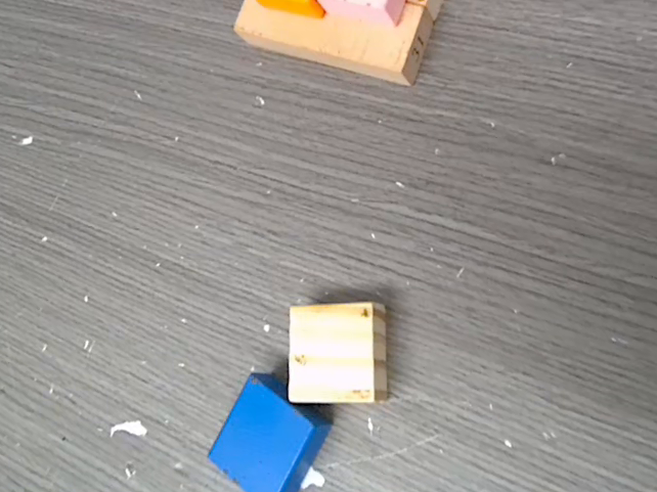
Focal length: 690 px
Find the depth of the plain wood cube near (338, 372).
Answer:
22.1 cm
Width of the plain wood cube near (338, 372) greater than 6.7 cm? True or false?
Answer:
false
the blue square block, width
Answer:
3.2 cm
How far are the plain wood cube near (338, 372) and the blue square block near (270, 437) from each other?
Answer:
3.0 cm
